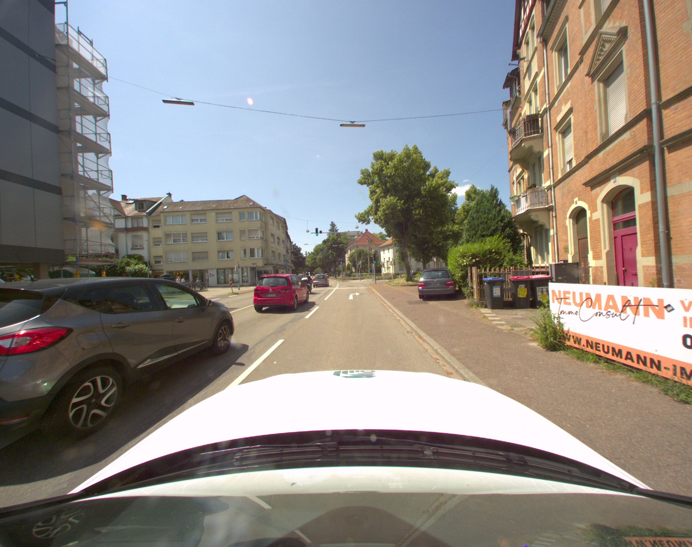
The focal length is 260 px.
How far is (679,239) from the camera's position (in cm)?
561

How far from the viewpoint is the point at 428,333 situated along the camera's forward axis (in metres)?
6.08

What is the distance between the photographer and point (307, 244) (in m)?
66.0

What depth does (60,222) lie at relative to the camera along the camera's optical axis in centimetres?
1161

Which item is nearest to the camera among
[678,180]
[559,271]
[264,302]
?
[678,180]

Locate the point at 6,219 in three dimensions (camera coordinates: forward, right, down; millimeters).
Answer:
(9798, -13027, -1963)

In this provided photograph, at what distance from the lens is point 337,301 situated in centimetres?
1441

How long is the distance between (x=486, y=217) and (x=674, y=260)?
32.4 feet

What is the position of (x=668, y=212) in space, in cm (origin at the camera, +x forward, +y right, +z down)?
(579, 711, -132)

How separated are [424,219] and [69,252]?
21.6 m

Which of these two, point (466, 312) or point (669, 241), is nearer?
point (669, 241)

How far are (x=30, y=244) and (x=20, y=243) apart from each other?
327 mm

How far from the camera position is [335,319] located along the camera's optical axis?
28.7ft

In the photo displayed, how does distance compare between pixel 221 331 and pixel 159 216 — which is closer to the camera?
pixel 221 331

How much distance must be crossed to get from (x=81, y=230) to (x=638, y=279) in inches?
863

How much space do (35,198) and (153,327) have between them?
43.9 ft

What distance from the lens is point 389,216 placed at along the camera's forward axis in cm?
2059

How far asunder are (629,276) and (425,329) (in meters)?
6.00

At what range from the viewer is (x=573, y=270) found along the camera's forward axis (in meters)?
10.1

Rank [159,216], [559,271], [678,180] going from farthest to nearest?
[159,216], [559,271], [678,180]

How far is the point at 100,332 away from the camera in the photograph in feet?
8.99

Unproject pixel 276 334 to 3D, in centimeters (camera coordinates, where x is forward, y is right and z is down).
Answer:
(672, -192, 160)

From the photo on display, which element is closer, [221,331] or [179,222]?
[221,331]
